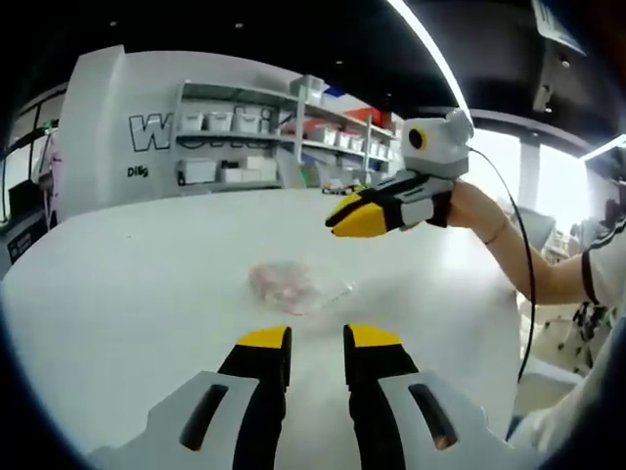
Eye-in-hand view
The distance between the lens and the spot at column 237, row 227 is 1.6 ft.
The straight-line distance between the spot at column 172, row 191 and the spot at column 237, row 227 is 7.9 ft.
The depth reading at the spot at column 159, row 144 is 6.6 ft.
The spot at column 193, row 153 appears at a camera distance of 7.5 ft.
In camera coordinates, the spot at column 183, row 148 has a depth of 7.2 ft.
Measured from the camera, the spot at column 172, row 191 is 7.0 ft away.
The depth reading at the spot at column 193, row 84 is 5.7 ft.
